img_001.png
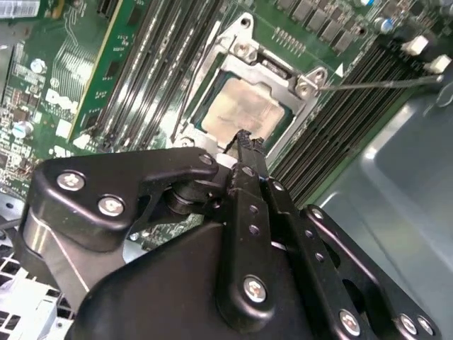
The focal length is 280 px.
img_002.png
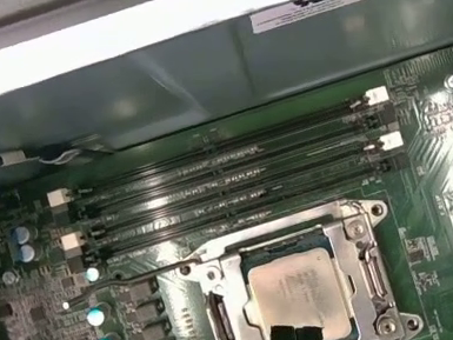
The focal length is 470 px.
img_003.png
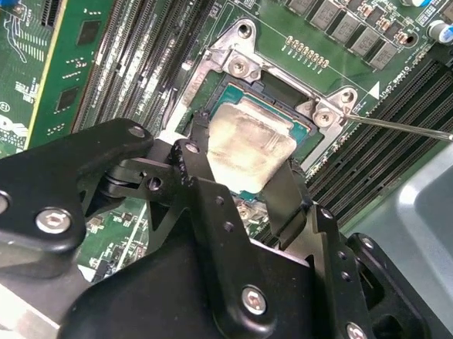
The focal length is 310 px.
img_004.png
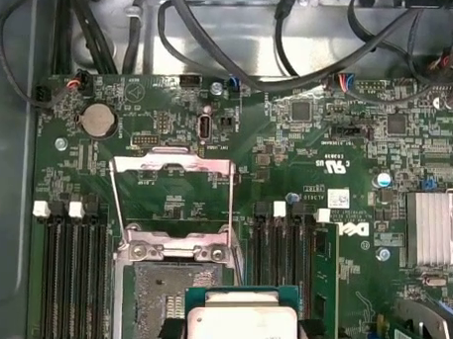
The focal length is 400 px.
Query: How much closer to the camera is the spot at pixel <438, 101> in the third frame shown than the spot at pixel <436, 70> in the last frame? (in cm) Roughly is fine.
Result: 10 centimeters
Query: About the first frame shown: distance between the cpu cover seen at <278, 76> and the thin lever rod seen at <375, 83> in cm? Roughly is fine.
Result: ~6 centimeters
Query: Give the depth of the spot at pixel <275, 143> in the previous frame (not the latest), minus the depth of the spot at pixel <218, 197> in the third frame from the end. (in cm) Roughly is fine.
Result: -7 centimeters
